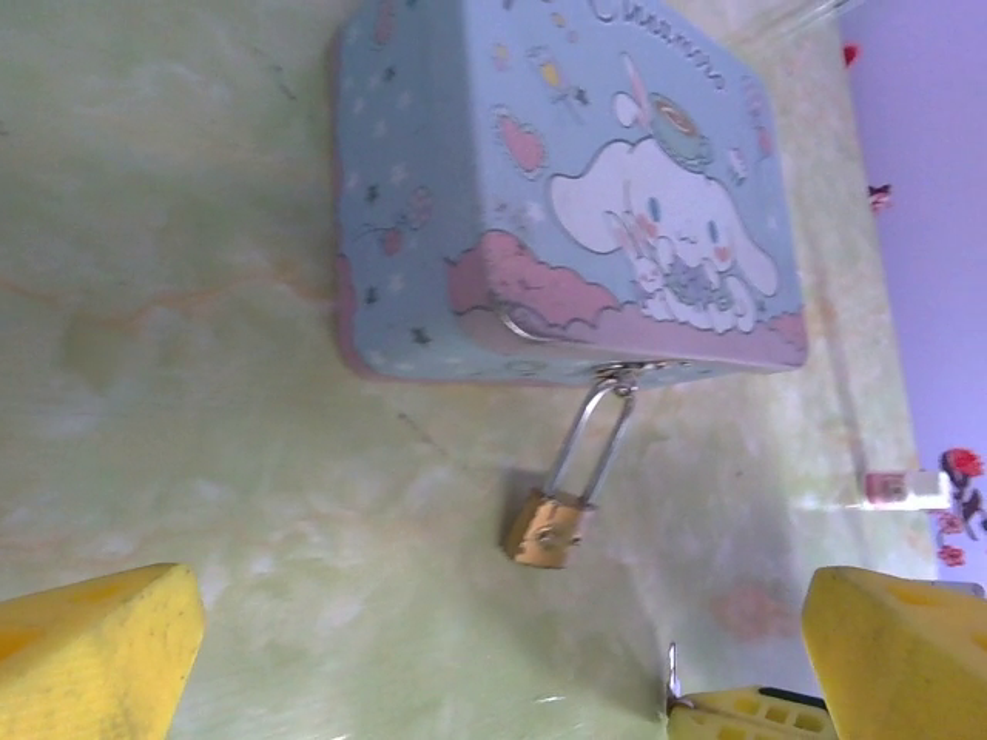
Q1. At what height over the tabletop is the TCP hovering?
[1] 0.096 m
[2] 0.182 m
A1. 1

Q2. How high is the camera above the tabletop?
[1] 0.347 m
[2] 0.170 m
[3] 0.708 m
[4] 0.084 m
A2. 2

